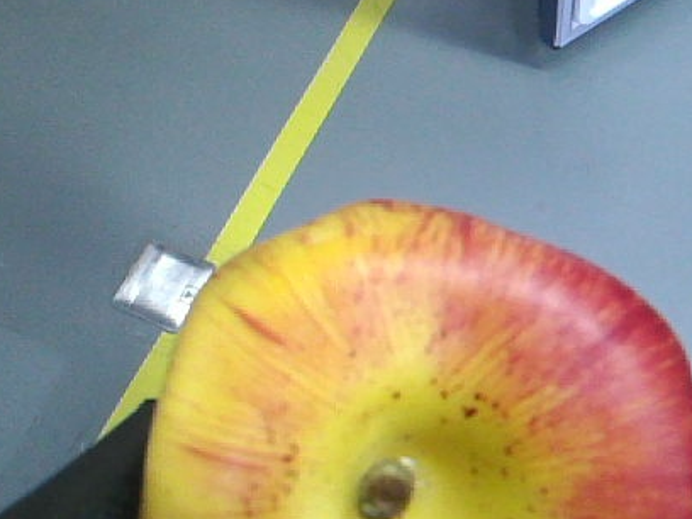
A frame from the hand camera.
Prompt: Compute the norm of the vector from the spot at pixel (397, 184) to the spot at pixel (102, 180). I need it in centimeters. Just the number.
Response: 46.2

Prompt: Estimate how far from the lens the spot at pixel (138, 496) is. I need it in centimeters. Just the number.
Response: 10.2

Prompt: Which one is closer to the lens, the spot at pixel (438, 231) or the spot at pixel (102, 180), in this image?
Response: spot at pixel (438, 231)

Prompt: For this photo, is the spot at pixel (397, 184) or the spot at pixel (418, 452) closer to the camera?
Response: spot at pixel (418, 452)

